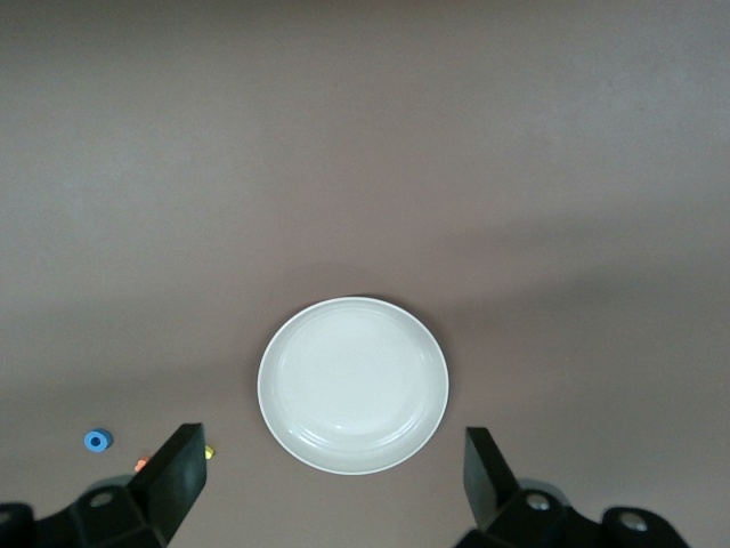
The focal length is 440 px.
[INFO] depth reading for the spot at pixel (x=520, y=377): 48 centimetres
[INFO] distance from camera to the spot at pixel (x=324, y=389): 48 centimetres
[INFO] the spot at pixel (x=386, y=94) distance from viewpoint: 42 centimetres
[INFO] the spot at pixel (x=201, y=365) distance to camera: 48 centimetres
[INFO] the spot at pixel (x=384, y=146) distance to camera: 43 centimetres
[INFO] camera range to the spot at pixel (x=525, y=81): 42 centimetres
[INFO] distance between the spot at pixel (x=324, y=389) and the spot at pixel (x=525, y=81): 37 centimetres
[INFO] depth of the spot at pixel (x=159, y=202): 44 centimetres
